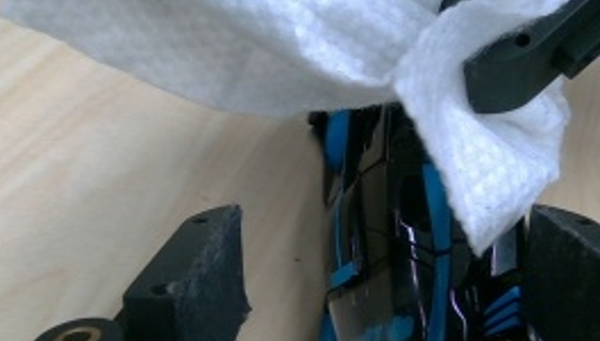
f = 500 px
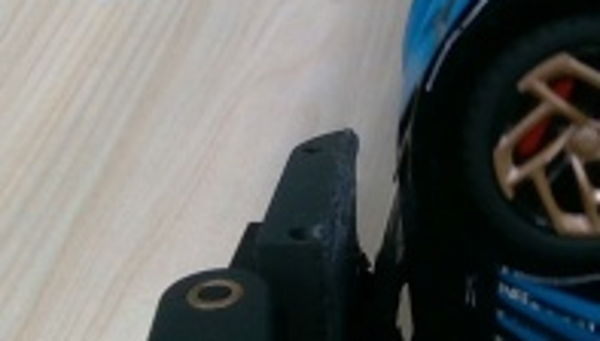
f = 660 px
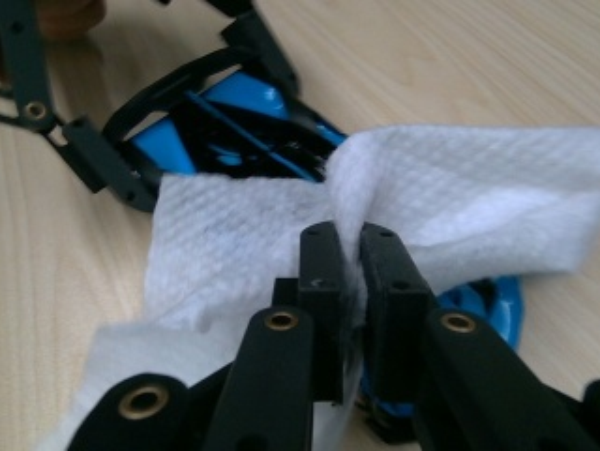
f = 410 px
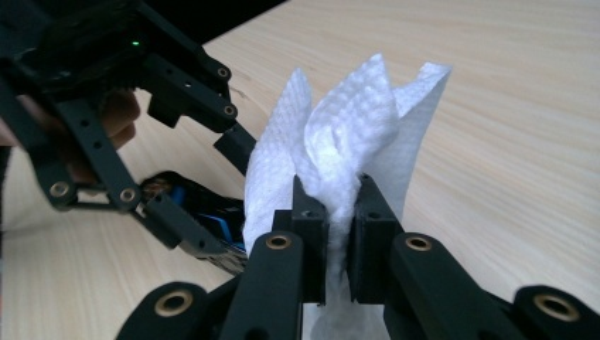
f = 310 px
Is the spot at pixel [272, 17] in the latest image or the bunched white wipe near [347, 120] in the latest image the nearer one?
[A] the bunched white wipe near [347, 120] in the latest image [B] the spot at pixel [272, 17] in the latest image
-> [A]
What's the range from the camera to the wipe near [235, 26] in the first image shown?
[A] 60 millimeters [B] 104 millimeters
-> [B]
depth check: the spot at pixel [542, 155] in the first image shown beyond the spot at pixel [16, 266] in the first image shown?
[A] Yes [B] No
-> [B]
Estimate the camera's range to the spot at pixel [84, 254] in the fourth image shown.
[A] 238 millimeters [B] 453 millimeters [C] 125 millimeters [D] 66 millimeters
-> [A]
